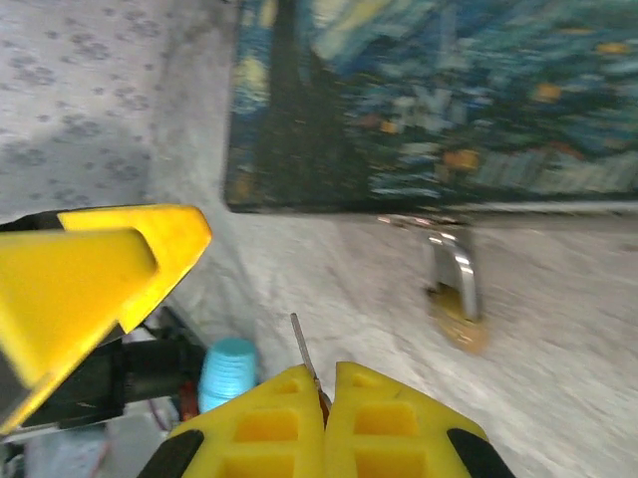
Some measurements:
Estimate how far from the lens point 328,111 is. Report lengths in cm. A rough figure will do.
About 15 centimeters.
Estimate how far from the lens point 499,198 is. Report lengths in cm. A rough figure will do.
About 9 centimeters.
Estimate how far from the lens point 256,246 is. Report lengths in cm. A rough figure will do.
About 35 centimeters.
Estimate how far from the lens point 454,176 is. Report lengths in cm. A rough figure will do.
About 10 centimeters.
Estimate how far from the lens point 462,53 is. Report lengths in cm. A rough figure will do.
About 10 centimeters.
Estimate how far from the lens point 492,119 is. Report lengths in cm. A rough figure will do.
About 9 centimeters.
